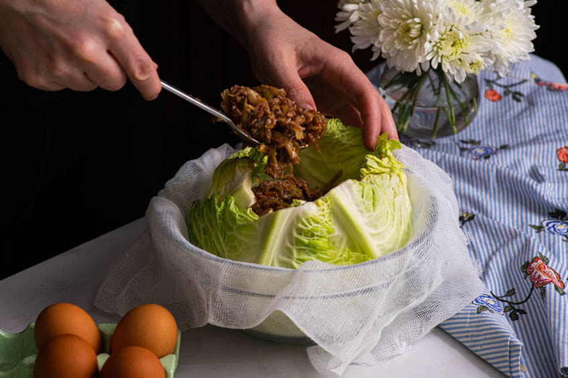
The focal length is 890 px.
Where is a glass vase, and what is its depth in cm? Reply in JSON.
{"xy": [429, 102], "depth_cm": 103.0}
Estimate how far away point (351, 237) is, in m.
0.728
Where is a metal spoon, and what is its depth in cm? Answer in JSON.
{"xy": [210, 112], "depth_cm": 75.3}
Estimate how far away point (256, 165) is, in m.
0.794
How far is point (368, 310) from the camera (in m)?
0.701
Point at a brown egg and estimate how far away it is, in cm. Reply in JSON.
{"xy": [65, 325], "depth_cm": 66.1}
